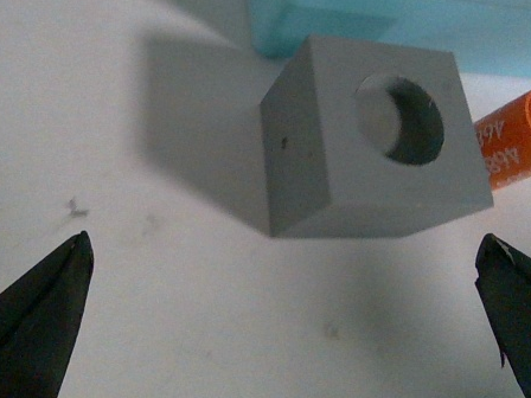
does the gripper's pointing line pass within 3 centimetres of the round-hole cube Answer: No.
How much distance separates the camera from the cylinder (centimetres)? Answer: 26.4 centimetres.
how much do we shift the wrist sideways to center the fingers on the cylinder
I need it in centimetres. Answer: Right by 15.9 centimetres.
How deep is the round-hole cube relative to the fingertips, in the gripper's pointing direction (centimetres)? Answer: 12.2 centimetres.
